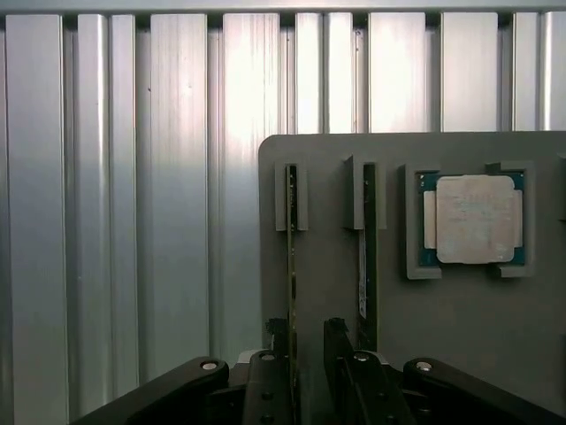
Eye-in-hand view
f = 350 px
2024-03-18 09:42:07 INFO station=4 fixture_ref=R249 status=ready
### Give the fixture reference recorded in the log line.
The fixture reference is R249.

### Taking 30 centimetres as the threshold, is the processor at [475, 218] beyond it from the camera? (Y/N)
N

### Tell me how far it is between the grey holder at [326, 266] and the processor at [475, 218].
About 7.7 centimetres apart.

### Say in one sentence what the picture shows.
A black gripper is positioned around one of two thin circuit boards standing in a grey fixture, with a processor held to their right.

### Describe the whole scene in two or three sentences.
A grey fixture with a rounded corner sits on a ridged, silvery metal surface. It holds two thin upright boards in slots and a square computer processor with a metal lid. Black gripper fingers reach in from the bottom edge, around the left board.

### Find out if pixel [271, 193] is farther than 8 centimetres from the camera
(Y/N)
Y

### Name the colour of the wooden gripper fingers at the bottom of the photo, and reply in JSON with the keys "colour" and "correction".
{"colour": "black", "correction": "The gripper fingers do not look wooden; they are dark, with visible screws."}

